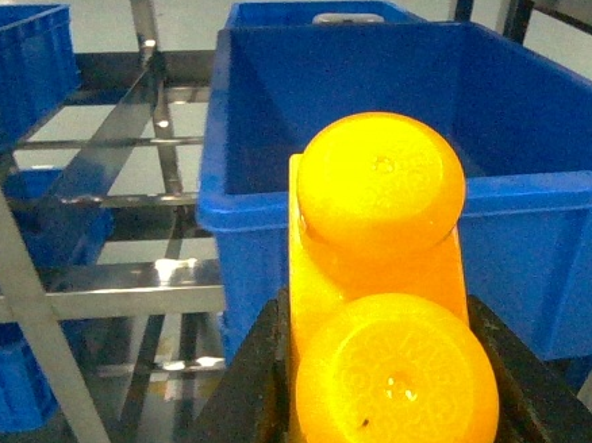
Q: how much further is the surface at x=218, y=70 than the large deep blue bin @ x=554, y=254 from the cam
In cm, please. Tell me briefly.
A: Approximately 18.5 centimeters.
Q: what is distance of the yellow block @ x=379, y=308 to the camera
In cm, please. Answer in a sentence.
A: Its depth is about 7.1 centimeters.
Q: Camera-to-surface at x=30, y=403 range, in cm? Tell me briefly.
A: Depth: 84.7 centimeters.
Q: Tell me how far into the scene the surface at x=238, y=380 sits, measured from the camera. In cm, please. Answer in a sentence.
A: It's 7.1 centimeters away.
